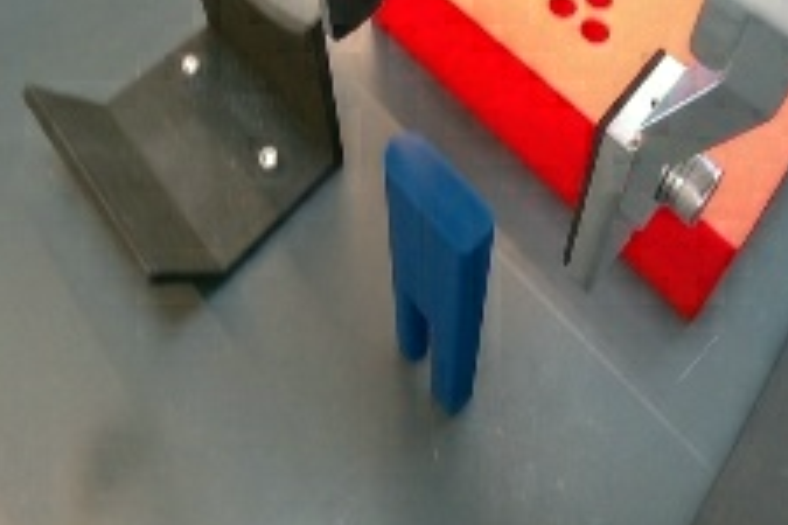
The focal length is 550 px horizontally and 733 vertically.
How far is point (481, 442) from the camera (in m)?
0.233
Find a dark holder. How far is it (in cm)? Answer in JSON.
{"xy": [194, 162], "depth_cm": 28.9}
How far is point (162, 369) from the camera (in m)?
0.247
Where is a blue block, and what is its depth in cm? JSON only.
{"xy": [439, 232], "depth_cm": 16.0}
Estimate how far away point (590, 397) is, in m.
0.241
